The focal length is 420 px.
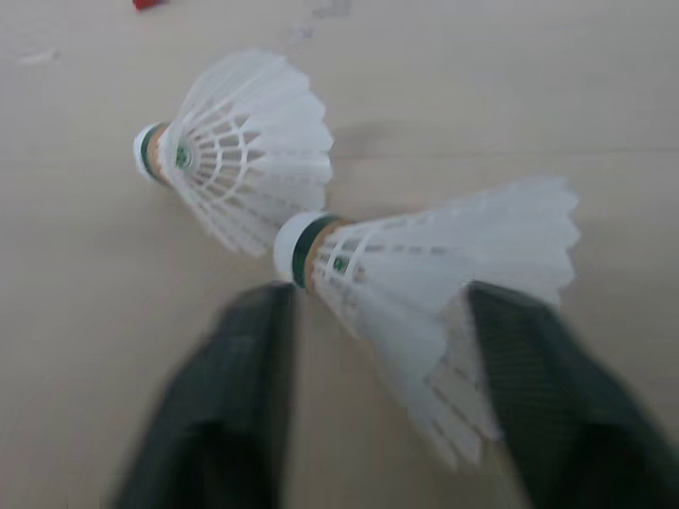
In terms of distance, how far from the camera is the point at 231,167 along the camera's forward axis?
159mm

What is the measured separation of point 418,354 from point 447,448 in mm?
20

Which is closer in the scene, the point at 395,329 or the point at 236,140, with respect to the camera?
the point at 395,329

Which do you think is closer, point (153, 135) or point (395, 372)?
point (395, 372)

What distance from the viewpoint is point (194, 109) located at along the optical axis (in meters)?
0.153

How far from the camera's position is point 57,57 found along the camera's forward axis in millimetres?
277

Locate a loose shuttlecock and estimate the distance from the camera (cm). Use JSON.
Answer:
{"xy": [239, 148], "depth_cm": 15.8}

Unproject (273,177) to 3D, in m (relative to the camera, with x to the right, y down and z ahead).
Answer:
(-0.027, -0.031, 0.162)

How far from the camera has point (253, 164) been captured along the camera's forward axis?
0.529ft

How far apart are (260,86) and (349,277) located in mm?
91

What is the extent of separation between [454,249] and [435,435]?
4.8 centimetres

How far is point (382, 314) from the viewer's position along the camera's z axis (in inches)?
3.89

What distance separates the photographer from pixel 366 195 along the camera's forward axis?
144mm

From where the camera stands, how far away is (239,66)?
15.7 cm

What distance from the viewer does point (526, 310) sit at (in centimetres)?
7.6

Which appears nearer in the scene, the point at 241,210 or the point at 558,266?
the point at 558,266

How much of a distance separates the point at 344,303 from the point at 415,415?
3.3 centimetres

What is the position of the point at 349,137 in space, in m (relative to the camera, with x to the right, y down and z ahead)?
(0.003, -0.048, 0.168)
